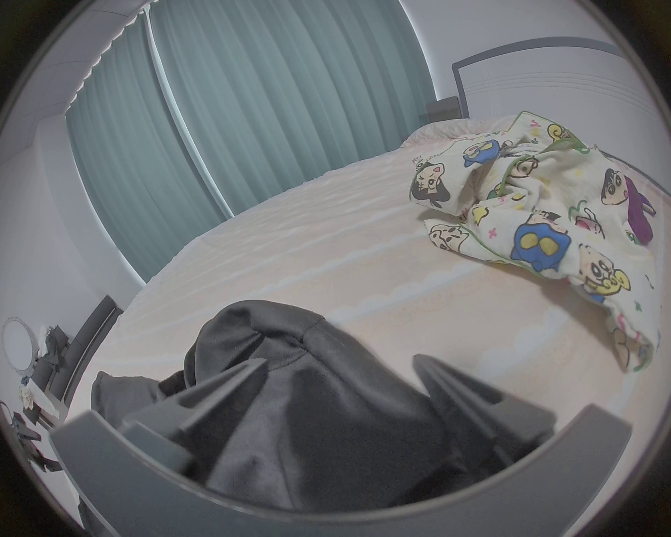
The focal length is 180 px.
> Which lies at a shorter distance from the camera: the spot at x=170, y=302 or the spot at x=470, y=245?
spot at x=470, y=245
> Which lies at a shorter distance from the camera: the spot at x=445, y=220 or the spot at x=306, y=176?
spot at x=445, y=220
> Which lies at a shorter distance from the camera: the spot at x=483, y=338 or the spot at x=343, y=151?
spot at x=483, y=338
